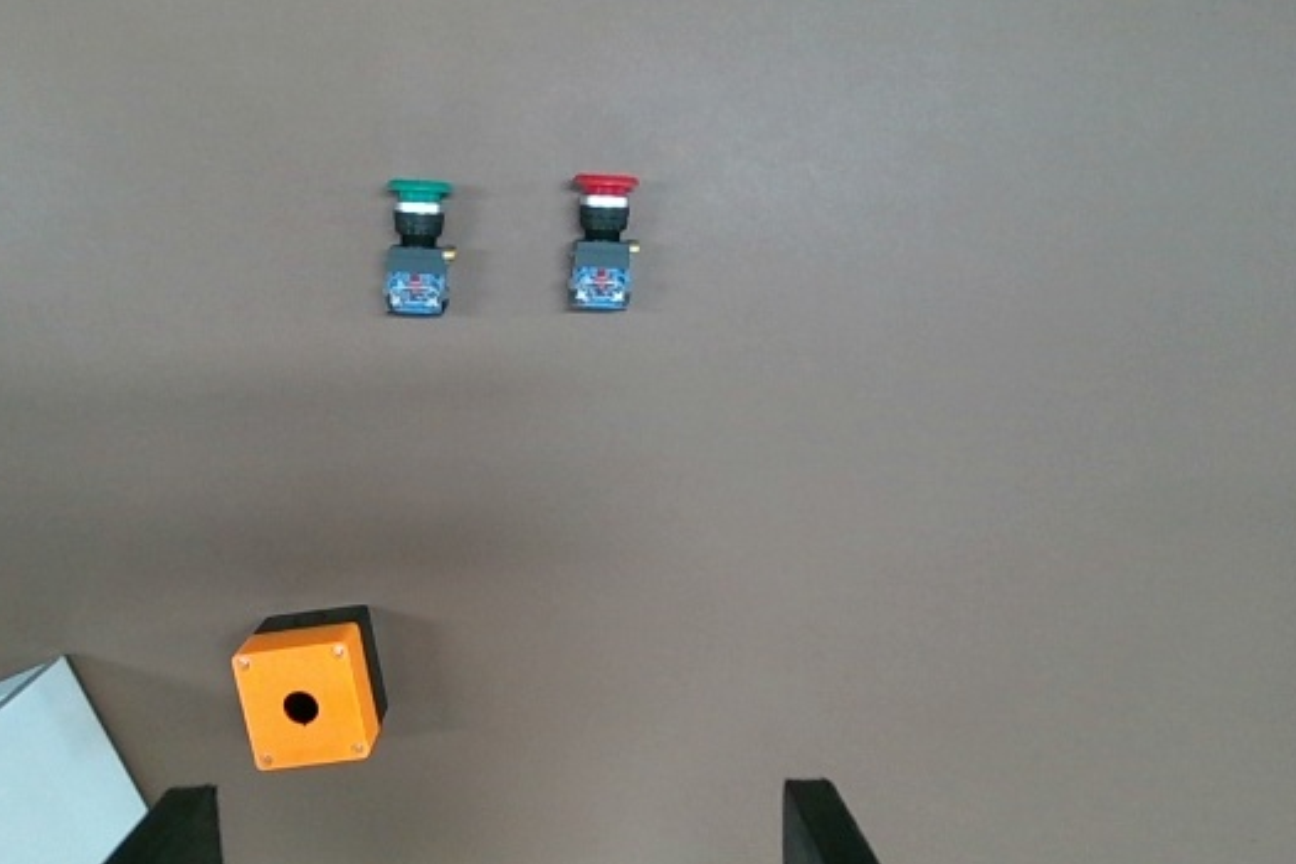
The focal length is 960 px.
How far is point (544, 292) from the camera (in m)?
0.592
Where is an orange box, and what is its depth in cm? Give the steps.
Pixel: (309, 682)
Edges: (299, 612), (320, 764)
Apparent size = √((320 − 299)² + (764 − 612)²) = 153 px
Real size ≈ 9.7 cm
Depth = focal length × real size ÷ apparent size = 960 × 9.7 ÷ 153 = 60.9 cm
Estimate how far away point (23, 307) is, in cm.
59.9
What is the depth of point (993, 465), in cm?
61.1
